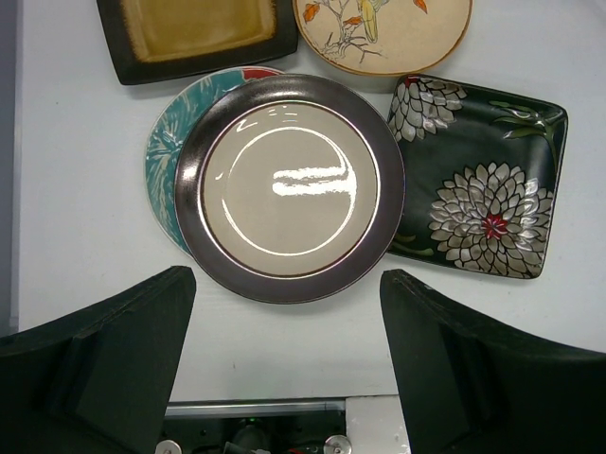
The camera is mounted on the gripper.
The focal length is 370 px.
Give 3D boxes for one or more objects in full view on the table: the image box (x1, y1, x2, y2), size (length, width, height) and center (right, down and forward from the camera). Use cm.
1. teal round plate: [145, 66, 282, 254]; [20.6, 8.8, 2.5]; [-11.1, -8.6, 38.9] cm

